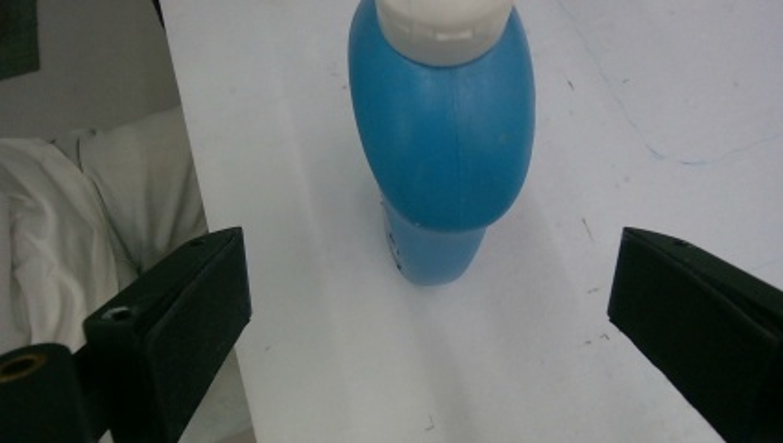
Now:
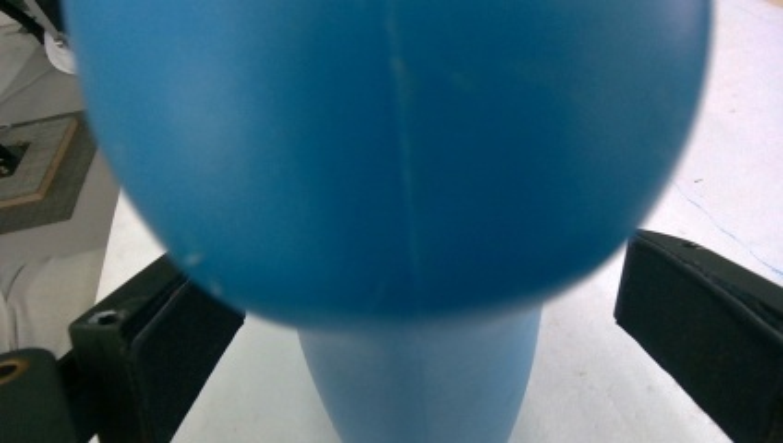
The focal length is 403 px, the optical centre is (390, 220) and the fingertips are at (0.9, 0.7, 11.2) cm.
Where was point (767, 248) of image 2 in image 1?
[655, 135]
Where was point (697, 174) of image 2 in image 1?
[627, 74]
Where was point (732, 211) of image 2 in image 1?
[640, 105]
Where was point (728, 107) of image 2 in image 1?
[669, 9]
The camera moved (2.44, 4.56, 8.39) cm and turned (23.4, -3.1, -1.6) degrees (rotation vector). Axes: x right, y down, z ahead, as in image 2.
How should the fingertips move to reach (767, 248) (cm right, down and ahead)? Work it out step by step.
In image 1: (655, 135)
Lens distortion: small
Corrected for the turn = (655, 135) rotated by (-23.4, 3.1, 1.6) degrees = (688, 310)
Parallax in x = 688 − 767 = -79 px
Pixels from centre = 688 − 390 = 298 px
Depth = (focal length × move right − pixels from centre × move ahead) ÷ parallax = (403 × 2.44 − 298 × 8.39) ÷ (-79) = (983.32 − 2500.22) ÷ (-79) = -1516.9 ÷ (-79) = 19.2 cm
Right of the camera = (x − centre x) × depth ÷ focal length = (767 − 390) × 19.2 ÷ 403 = 18.0 cm
Down from the camera = (y − centre y) × depth ÷ focal length = (248 − 220) × 19.2 ÷ 403 = 1.3 cm
Offset = (right, down, depth) − fingertips = (18.0, 1.3, 19.2) − (0.9, 0.7, 11.2) = (17.1, 0.6, 8.0) cm
Is that point where the fingertips would close? no
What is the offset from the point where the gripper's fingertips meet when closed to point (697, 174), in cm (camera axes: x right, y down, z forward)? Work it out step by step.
In image 1: (627, 74)
Lens distortion: small
Corrected for the turn = (627, 74) rotated by (-23.4, 3.1, 1.6) degrees = (645, 249)
Parallax in y = 249 − 174 = 75 px
Pixels from centre = 249 − 220 = 29 px
Depth = (focal length × move down − pixels from centre × move ahead) ÷ parallax = (403 × 4.56 − 29 × 8.39) ÷ 75 = (1837.68 − 243.31) ÷ 75 = 1594.37 ÷ 75 = 21.3 cm
Right of the camera ≈ 16.4 cm
Down from the camera ≈ -2.5 cm
Offset = (right, down, depth) − fingertips = (16.4, -2.5, 21.3) − (0.9, 0.7, 11.2) = (15.5, -3.2, 10.1) cm
Is that point where the fingertips would close? no
